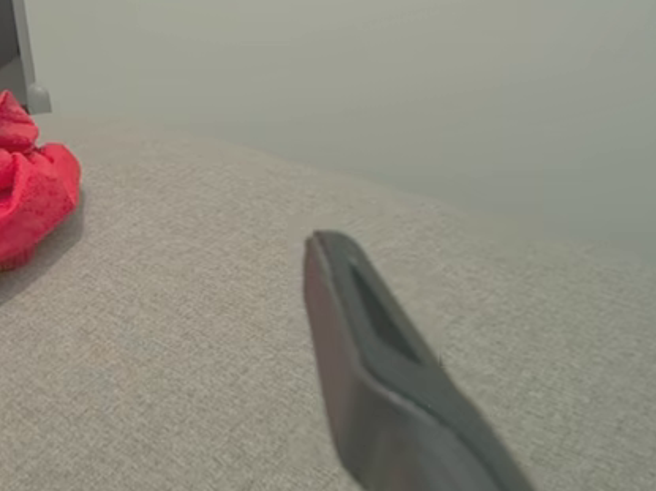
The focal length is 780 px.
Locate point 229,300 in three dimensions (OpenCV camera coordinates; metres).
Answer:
(-0.043, 0.024, 0.344)

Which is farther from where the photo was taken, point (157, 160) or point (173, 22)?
point (173, 22)

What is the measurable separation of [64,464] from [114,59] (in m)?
0.72

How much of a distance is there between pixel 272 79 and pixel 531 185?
0.26m

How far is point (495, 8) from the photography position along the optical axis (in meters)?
0.66

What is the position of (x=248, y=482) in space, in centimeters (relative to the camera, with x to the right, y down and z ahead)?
(-2.6, 7.6, 25.8)

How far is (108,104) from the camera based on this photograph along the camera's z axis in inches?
36.49

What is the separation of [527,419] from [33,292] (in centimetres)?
20.6

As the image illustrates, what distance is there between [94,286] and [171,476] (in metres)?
0.12

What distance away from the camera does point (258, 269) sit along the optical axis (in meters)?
0.37

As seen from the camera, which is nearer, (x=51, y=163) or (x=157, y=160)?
(x=51, y=163)

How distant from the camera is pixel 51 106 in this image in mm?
984

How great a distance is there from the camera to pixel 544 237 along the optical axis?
0.43 metres

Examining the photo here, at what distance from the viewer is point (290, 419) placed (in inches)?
11.13

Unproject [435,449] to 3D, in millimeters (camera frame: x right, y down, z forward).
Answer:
(9, 19, 78)

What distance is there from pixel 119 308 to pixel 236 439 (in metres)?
0.09

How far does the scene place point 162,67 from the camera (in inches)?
33.84

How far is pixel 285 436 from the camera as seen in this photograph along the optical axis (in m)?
0.28

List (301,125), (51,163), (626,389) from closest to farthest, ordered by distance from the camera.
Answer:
(626,389), (51,163), (301,125)

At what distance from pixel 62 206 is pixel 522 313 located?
8.30 inches

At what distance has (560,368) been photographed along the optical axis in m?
0.32

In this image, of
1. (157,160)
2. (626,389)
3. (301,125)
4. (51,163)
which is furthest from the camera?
(301,125)
